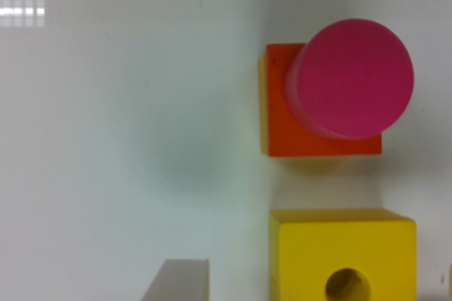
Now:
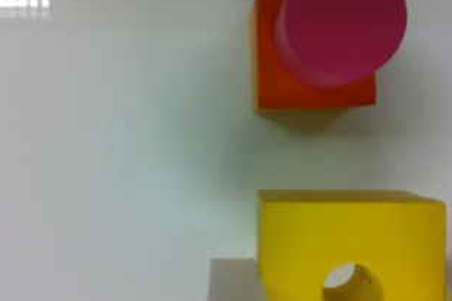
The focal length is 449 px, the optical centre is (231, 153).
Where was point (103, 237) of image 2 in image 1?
[115, 275]
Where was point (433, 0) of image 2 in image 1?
[437, 48]
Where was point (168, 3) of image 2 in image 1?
[180, 49]
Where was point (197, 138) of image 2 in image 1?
[207, 179]
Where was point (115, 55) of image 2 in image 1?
[128, 98]
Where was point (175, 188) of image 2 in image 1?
[185, 228]
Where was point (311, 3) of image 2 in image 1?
[322, 67]
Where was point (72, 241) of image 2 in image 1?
[84, 279]
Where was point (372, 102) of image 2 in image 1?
[378, 152]
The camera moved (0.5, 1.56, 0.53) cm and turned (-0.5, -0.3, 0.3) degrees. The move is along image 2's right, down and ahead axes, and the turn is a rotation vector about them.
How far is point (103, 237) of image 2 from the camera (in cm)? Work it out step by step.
In image 1: (115, 275)
Lens distortion: small
Without the rotation = (115, 275) rotated by (0.5, 0.3, -0.3) degrees = (118, 271)
Disparity in y = 271 − 237 = 34 px
Pixels from centre = 271 − 153 = 118 px
Depth = (focal length × move down − pixels from centre × move ahead) ÷ disparity = (449 × 1.56 − 118 × 0.53) ÷ 34 = (700.44 − 62.54) ÷ 34 = 637.9 ÷ 34 = 18.8 cm
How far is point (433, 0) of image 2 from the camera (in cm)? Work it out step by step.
In image 1: (437, 48)
Lens distortion: small
Without the rotation = (437, 48) rotated by (0.5, 0.3, -0.3) degrees = (440, 43)
Disparity in y = 43 − 0 = 43 px
Pixels from centre = 43 − 153 = -110 px
Depth = (focal length × move down − pixels from centre × move ahead) ÷ disparity = (449 × 1.56 − (-110) × 0.53) ÷ 43 = (700.44 − (-58.3)) ÷ 43 = 758.74 ÷ 43 = 17.6 cm
